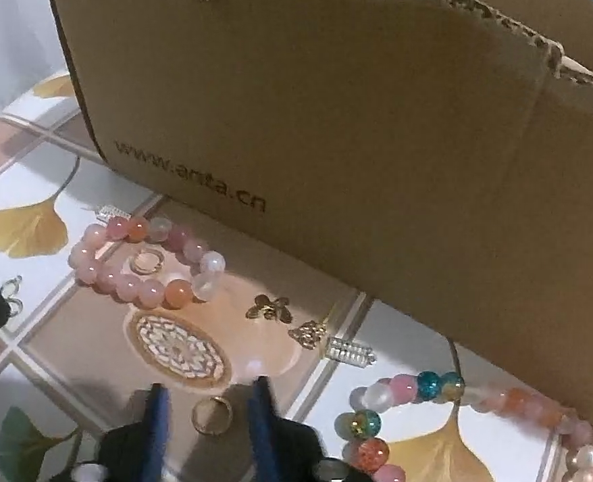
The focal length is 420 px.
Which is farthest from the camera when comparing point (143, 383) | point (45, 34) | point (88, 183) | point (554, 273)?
point (45, 34)

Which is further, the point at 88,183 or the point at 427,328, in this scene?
the point at 88,183

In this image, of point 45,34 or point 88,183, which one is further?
point 45,34

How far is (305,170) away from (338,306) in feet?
0.177

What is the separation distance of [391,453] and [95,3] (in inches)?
7.12

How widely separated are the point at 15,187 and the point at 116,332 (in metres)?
0.113

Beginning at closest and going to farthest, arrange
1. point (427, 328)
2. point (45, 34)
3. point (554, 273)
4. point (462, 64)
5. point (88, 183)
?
point (462, 64) < point (554, 273) < point (427, 328) < point (88, 183) < point (45, 34)

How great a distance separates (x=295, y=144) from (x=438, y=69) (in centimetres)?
5.2

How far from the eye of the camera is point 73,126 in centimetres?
21.8

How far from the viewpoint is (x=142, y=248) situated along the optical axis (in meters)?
0.161

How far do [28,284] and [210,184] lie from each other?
0.087m

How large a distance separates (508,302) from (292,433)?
81mm

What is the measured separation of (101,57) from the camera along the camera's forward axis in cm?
13.4

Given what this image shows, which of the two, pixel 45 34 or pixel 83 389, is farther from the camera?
pixel 45 34

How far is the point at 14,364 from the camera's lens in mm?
121

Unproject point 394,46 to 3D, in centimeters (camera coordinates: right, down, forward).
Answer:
(2.4, -4.5, 8.7)

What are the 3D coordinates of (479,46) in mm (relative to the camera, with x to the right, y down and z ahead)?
(41, -42, 77)

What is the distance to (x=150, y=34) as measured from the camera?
0.116 meters

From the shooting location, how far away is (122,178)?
0.190 meters

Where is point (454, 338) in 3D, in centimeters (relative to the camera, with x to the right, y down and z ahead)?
(6.2, 3.5, 14.9)

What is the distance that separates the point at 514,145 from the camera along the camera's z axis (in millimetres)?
89

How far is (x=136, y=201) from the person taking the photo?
0.593 feet

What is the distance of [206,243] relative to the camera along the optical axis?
0.161m
